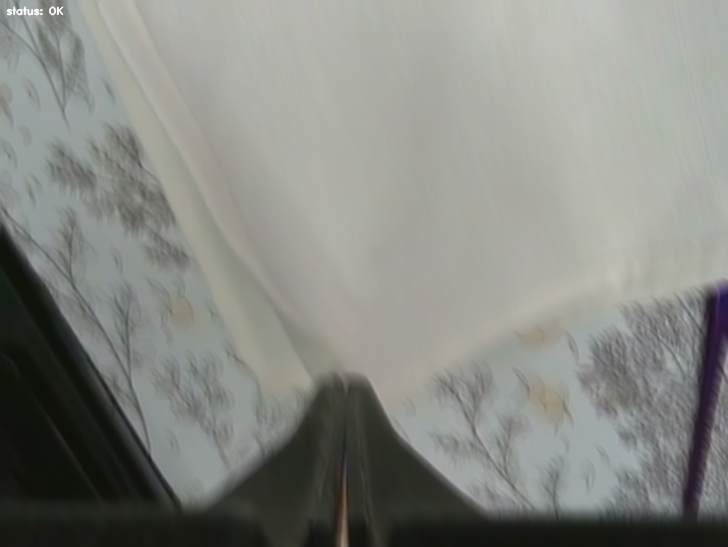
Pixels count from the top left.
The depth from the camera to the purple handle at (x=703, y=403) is 22.3 cm.
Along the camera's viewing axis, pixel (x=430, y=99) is 20.4 cm out.
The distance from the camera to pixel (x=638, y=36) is 19.2 cm.
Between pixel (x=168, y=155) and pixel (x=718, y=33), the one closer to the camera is pixel (x=718, y=33).
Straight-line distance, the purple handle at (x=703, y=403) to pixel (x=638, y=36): 12.0 cm.
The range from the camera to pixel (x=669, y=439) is 23.2 cm.
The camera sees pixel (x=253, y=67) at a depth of 20.8 cm.
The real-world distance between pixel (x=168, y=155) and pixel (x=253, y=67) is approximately 4.1 cm.
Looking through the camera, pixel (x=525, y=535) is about 3.2 cm away.
